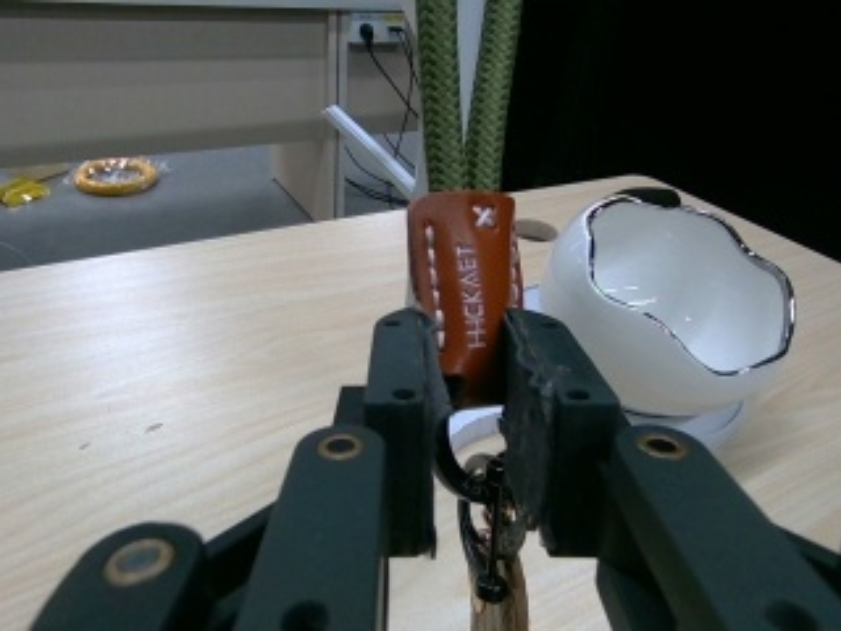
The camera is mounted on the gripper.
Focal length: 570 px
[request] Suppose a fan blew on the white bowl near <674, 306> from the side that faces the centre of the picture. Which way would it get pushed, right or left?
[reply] right
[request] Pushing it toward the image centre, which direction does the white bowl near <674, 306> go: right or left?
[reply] left
